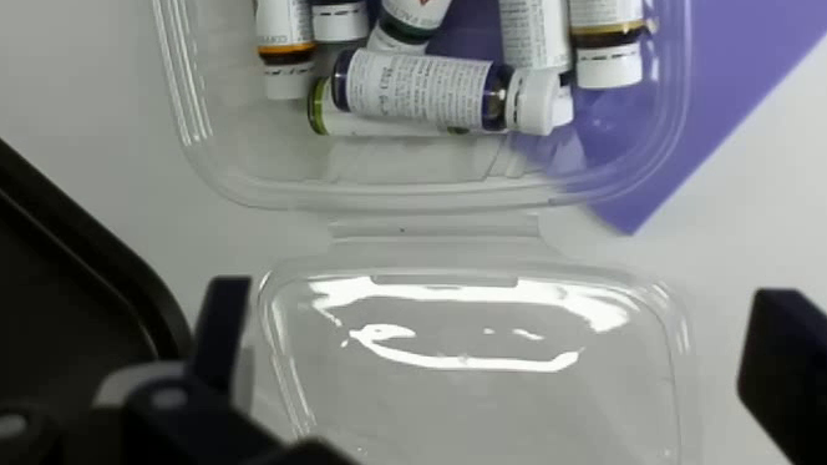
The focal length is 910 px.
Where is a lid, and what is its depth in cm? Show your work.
Pixel: (480, 363)
Edges: (279, 383), (685, 366)
Size in pixels = sqrt((685 - 279)^2 + (383 - 366)^2) = 406 px
Real size ≈ 18.3 cm
Depth = focal length * real size / size in pixels = 910 * 18.3 / 406 = 41.0 cm
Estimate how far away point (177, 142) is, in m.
0.421
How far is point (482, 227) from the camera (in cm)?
37.5
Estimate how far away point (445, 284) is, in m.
0.390
